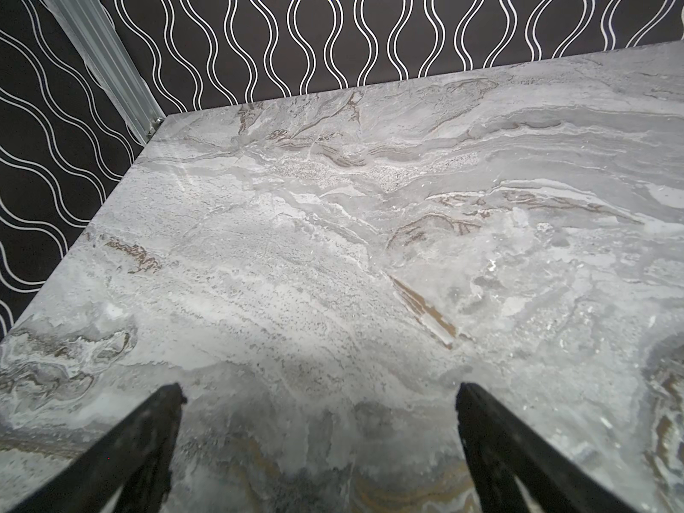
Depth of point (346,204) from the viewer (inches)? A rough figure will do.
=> 9 inches
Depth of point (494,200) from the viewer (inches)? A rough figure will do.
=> 9 inches
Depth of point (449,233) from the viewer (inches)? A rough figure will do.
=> 8 inches
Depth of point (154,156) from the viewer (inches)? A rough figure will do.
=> 12 inches
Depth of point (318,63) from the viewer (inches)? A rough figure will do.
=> 15 inches
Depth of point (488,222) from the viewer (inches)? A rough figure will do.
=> 8 inches
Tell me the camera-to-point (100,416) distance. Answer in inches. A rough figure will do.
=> 6 inches
